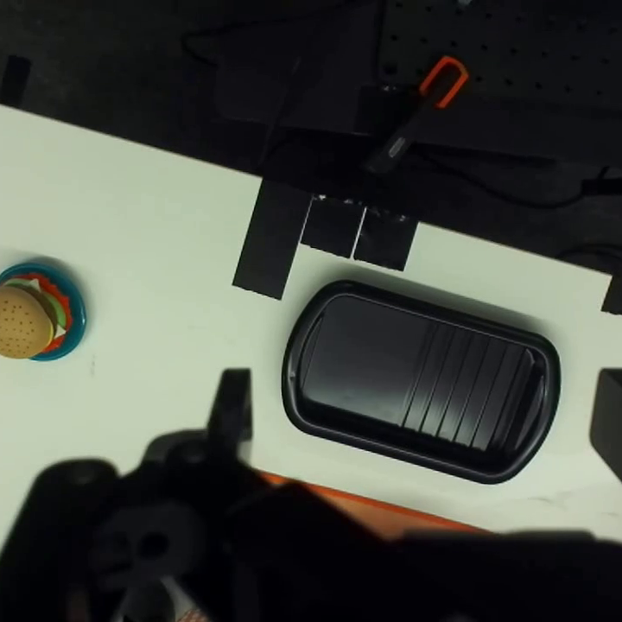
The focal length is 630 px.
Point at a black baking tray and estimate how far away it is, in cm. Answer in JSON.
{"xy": [415, 381], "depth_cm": 61.7}
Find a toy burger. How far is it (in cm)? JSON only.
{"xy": [16, 321], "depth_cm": 57.2}
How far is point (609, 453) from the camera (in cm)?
15.2
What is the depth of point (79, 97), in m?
1.399
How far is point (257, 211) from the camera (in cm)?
60.3
